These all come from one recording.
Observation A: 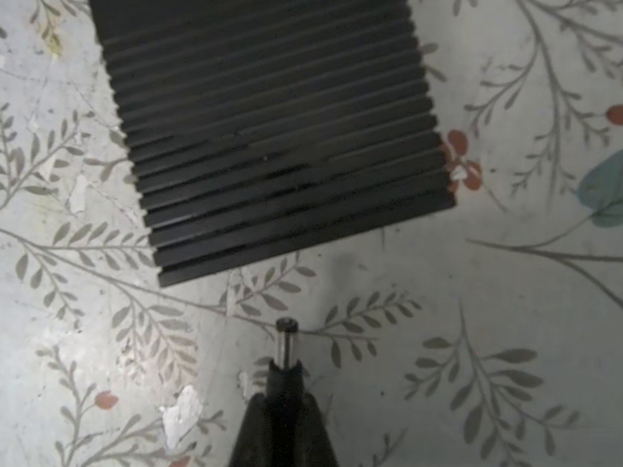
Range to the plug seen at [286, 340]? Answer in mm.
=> 88 mm
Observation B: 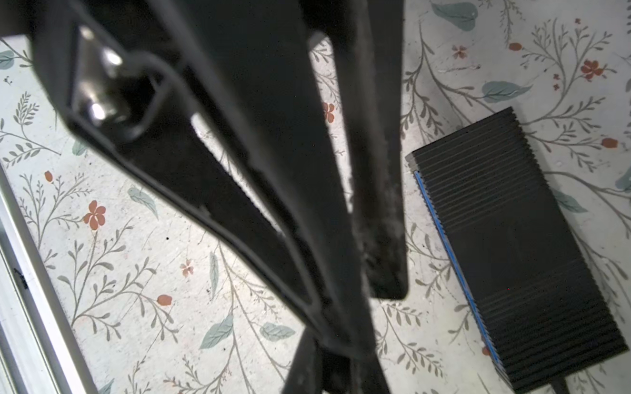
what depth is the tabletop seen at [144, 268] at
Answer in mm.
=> 246 mm
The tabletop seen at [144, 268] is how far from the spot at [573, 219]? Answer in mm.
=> 295 mm
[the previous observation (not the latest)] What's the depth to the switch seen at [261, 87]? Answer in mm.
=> 75 mm
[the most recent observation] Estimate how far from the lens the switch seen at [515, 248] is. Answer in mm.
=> 180 mm
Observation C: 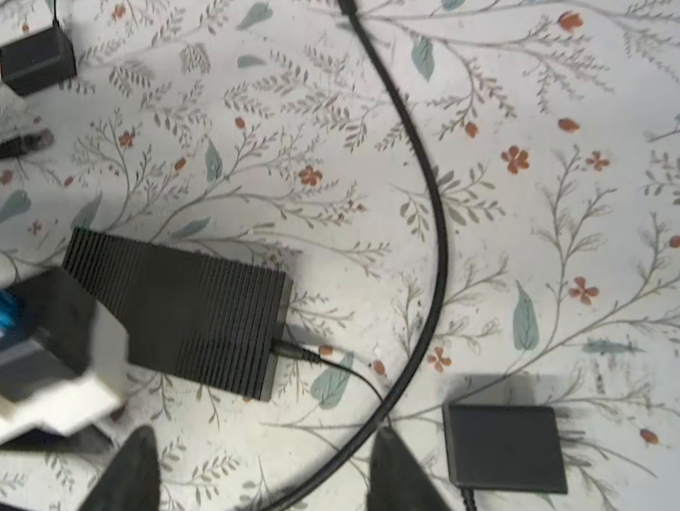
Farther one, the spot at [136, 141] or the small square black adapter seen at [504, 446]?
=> the spot at [136, 141]
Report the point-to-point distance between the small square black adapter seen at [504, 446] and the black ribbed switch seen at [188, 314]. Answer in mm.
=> 170 mm
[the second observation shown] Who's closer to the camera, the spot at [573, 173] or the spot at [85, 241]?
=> the spot at [573, 173]
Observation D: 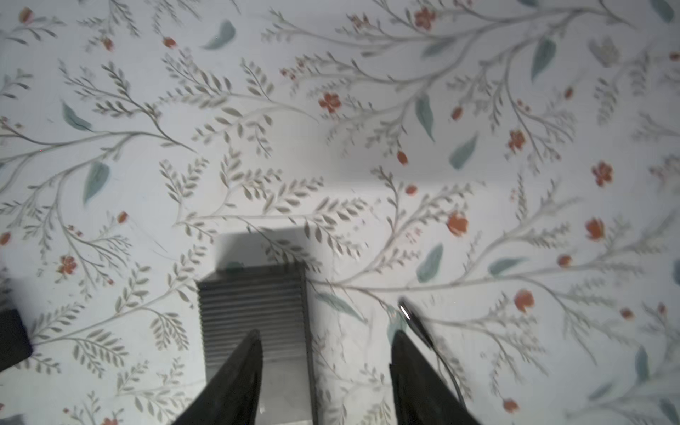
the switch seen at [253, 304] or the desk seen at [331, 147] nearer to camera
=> the switch
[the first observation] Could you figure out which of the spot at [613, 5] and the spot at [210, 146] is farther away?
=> the spot at [613, 5]
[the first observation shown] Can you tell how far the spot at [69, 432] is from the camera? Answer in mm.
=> 107 mm
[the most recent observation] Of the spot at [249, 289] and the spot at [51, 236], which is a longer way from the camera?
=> the spot at [51, 236]
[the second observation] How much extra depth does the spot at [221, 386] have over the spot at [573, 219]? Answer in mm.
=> 37 mm
